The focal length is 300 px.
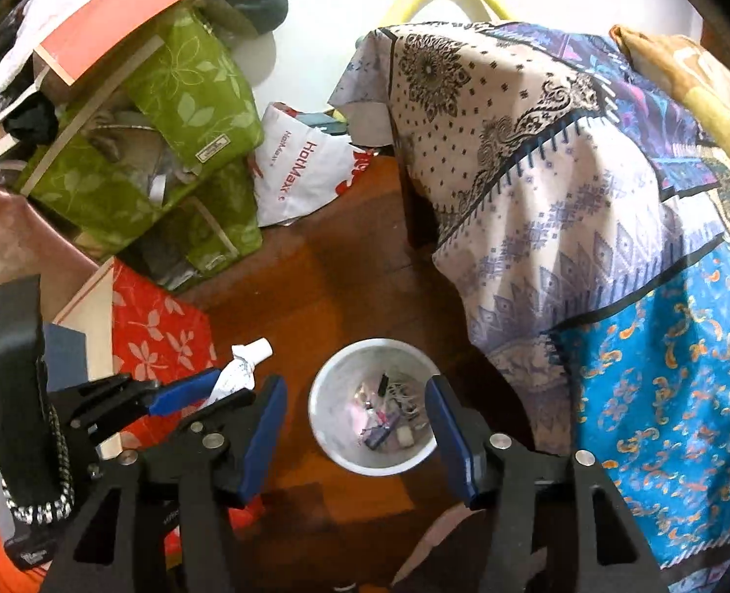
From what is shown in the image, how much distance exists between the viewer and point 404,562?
1.258ft

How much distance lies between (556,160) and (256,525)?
77.4 centimetres

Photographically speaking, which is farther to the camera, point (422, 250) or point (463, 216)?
point (422, 250)

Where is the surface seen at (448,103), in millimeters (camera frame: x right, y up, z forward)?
(75, 170, 220)

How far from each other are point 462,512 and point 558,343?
1.359 ft

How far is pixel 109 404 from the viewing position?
118 mm

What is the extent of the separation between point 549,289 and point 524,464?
0.148 m

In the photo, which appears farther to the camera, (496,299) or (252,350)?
(496,299)

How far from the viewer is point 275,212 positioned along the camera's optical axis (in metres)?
0.745

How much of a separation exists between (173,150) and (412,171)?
37.0cm

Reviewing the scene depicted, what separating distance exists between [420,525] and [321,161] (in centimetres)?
82.5

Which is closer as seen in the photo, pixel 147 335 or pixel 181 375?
pixel 147 335

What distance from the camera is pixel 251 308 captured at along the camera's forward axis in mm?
700

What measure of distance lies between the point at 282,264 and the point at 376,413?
43.1 centimetres

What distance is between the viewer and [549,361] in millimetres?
192

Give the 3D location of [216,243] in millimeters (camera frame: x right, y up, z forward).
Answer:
(-369, 134, 680)

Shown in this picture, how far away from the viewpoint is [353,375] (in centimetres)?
48.3

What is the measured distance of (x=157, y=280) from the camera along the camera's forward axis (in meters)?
0.706

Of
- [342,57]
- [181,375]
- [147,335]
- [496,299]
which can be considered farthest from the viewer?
[342,57]

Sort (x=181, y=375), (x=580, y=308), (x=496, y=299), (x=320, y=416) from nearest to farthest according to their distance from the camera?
(x=580, y=308)
(x=496, y=299)
(x=320, y=416)
(x=181, y=375)

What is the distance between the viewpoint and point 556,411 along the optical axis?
0.634ft

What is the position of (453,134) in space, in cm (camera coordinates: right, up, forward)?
(8.0, 14.5, 23.4)

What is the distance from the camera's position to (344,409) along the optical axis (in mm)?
492
